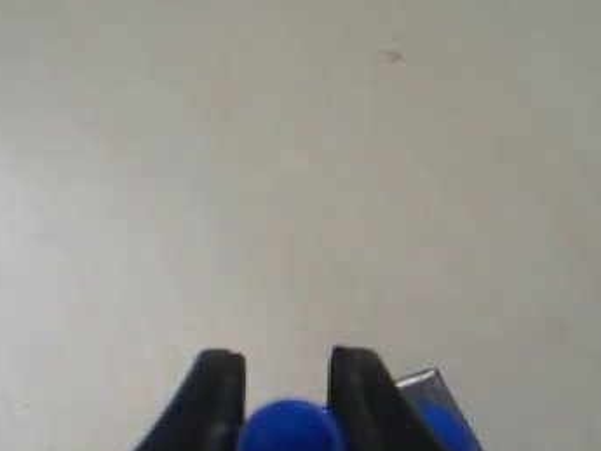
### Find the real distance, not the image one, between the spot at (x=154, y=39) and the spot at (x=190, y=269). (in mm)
119 mm

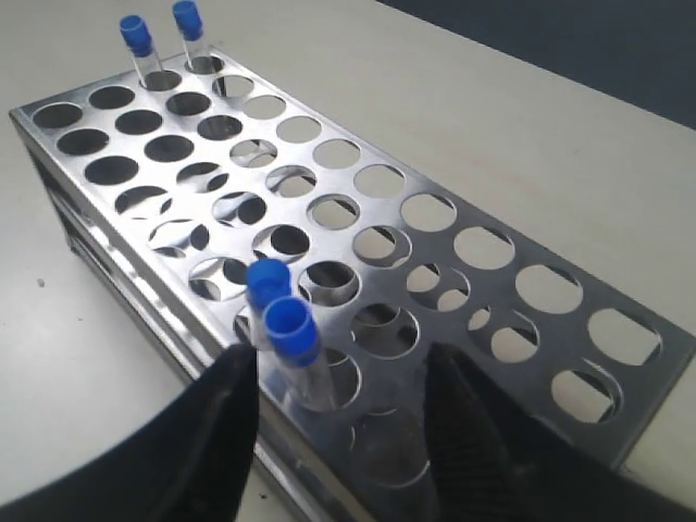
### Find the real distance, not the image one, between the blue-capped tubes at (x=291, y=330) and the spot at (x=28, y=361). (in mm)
186 mm

